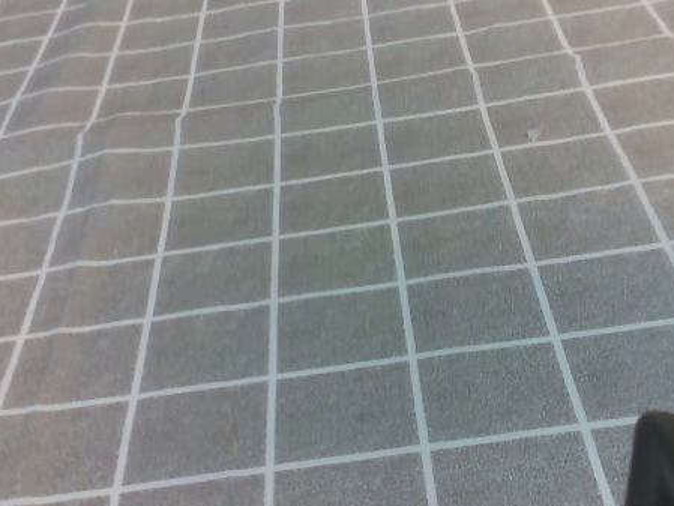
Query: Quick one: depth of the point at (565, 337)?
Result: 35.8 cm
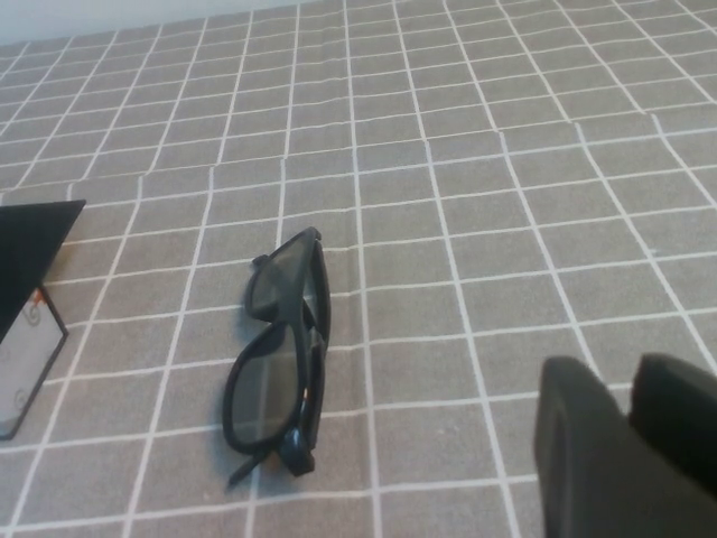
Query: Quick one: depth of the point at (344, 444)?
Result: 28.4 cm
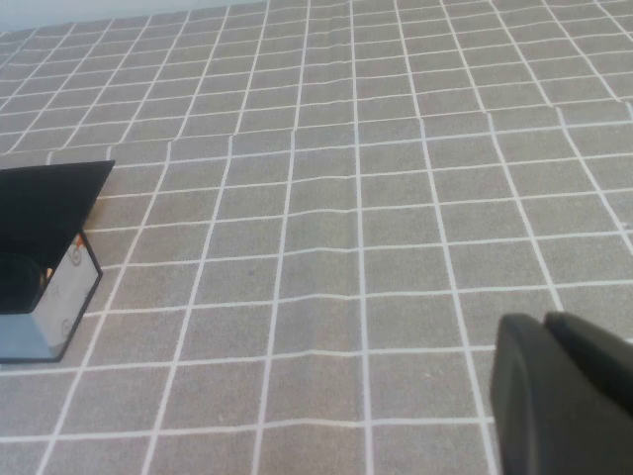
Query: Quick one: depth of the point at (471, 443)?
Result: 25.4 cm
